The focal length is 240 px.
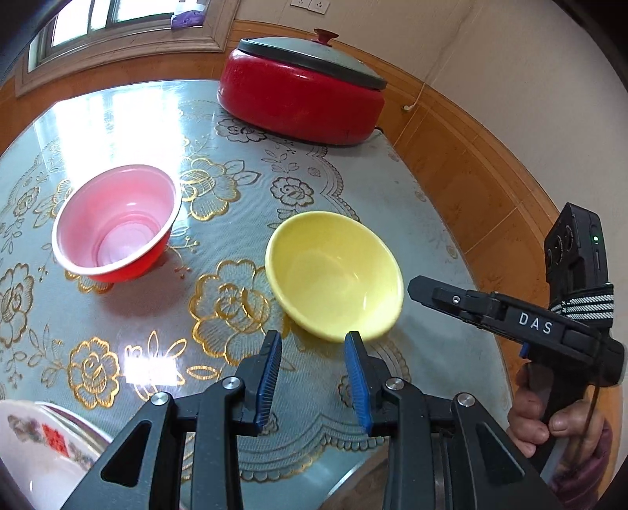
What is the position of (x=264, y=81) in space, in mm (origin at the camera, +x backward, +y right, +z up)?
(-273, -72, 291)

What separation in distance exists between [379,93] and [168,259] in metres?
0.423

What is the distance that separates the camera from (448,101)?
905 mm

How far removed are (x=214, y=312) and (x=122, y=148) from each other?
29.5cm

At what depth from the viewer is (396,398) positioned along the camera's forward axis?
71 mm

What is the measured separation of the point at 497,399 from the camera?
227 millimetres

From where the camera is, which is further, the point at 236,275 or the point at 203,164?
the point at 203,164

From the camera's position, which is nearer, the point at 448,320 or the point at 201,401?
the point at 201,401

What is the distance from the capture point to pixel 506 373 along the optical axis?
257mm

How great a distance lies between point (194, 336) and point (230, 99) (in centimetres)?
37.0

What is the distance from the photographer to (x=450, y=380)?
220 millimetres

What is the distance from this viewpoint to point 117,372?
12.6cm

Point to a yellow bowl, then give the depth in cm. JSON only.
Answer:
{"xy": [335, 275], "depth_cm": 23.1}

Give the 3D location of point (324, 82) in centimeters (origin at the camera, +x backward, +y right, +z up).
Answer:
(-27.8, 1.8, 28.5)

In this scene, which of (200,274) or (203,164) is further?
(203,164)

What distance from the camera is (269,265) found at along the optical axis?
0.550ft

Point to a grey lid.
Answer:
(301,51)

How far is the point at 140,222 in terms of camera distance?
0.186m

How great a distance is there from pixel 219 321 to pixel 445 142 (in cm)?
135.4
